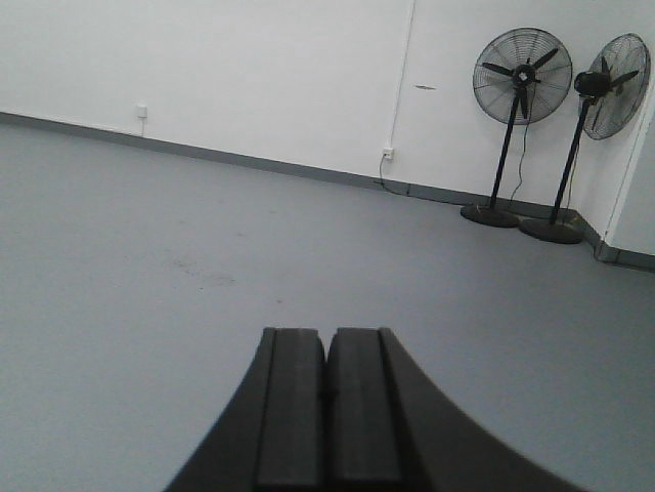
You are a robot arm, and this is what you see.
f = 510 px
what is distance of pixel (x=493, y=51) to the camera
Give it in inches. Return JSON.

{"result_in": 134}

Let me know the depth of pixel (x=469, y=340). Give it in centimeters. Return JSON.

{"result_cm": 195}

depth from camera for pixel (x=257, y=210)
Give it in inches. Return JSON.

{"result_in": 122}

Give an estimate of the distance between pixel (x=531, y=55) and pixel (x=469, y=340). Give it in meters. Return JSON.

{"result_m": 2.24}

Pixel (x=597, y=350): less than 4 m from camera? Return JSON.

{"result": true}

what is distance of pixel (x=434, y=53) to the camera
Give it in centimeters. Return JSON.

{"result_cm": 353}

